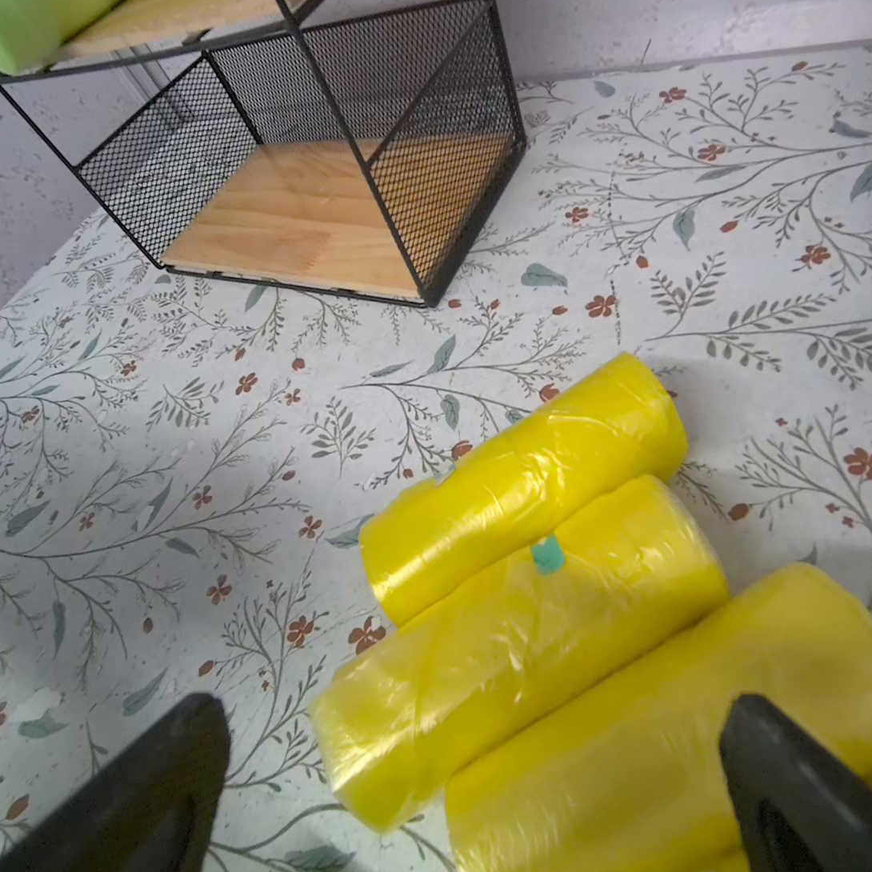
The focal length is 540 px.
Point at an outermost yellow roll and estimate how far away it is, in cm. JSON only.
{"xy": [605, 434], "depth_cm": 20.8}
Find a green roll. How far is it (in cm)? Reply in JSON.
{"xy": [2, 6], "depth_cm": 27.8}
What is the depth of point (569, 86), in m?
0.449
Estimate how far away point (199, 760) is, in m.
0.087
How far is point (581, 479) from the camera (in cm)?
20.5
